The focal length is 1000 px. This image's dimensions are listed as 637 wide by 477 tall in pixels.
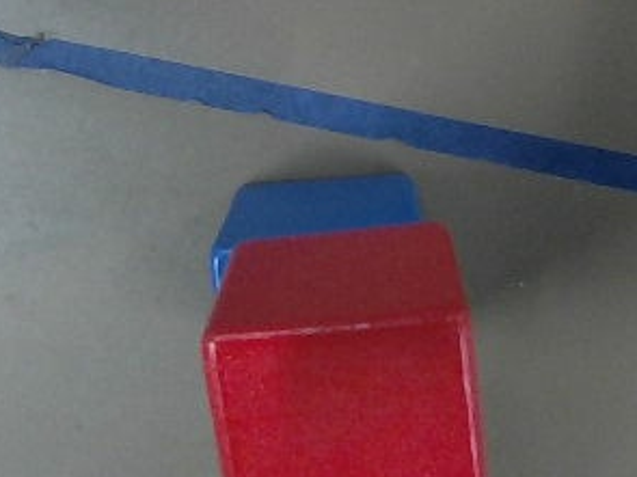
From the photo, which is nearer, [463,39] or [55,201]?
[463,39]

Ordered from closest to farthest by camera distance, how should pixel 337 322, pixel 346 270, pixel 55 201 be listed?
pixel 337 322 → pixel 346 270 → pixel 55 201

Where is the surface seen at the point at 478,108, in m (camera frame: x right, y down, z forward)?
(0.043, -0.035, 0.264)

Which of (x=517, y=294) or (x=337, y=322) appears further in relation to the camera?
(x=517, y=294)

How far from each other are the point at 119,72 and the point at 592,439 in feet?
0.56

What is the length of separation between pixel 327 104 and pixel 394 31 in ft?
0.09

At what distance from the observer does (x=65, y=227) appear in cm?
28.2

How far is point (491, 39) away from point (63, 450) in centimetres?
17.5

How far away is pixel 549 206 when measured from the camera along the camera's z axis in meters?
0.27

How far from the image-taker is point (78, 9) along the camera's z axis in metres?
0.26

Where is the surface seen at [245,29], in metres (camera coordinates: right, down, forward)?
(-0.019, -0.055, 0.259)

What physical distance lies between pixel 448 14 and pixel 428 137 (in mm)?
33

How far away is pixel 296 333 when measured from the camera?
181mm

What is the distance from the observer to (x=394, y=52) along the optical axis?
0.26 m

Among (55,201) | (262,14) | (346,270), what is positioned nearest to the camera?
(346,270)

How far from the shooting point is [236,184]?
0.902 ft

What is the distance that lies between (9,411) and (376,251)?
0.15m

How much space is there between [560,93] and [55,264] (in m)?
0.15

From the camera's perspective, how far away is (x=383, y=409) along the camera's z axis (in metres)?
0.18

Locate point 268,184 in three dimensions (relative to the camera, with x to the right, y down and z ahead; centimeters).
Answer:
(-1.4, -1.5, 27.2)

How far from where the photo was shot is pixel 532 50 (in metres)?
0.26

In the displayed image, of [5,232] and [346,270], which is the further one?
[5,232]

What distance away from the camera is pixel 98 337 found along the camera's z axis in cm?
29.3
